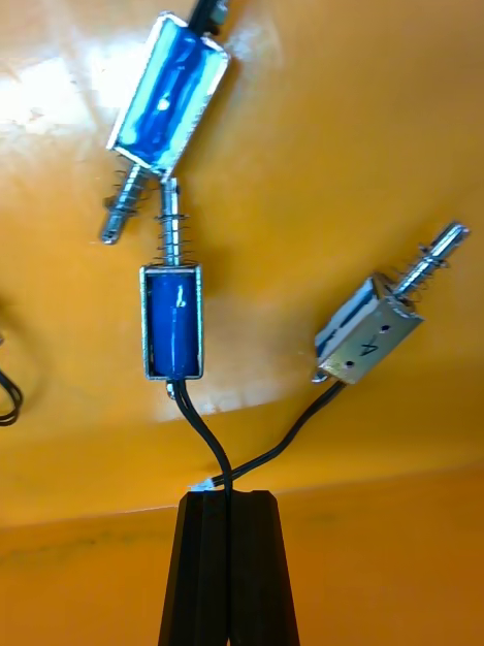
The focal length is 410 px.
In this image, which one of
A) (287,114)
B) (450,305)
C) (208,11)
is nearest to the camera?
(208,11)

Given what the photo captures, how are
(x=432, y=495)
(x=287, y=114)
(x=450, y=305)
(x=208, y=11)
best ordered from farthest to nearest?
(x=432, y=495)
(x=450, y=305)
(x=287, y=114)
(x=208, y=11)

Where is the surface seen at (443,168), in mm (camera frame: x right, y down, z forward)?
(50, -39, 101)

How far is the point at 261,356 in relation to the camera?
0.441ft

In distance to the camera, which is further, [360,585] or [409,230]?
[360,585]

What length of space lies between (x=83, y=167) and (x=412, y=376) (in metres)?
0.119

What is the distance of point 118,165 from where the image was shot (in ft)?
0.339

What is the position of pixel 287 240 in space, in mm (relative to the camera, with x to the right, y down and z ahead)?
(13, -23, 113)

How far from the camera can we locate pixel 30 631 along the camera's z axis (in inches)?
6.15

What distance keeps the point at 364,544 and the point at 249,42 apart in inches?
6.33

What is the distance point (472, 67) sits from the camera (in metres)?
0.090

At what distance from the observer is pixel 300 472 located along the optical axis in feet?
0.537

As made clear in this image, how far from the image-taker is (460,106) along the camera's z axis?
0.307ft

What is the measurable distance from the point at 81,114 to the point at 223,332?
7.2 cm

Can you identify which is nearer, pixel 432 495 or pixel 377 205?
pixel 377 205

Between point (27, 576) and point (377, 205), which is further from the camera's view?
point (27, 576)

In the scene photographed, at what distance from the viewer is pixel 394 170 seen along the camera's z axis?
10.2cm

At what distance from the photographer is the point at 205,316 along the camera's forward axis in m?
0.127

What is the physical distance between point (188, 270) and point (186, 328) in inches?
0.51

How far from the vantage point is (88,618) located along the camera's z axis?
0.154 metres

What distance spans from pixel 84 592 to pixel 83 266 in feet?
0.437

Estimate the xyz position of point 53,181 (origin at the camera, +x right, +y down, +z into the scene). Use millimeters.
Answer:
(-51, -38, 106)

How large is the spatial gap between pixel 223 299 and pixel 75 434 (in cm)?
8.6
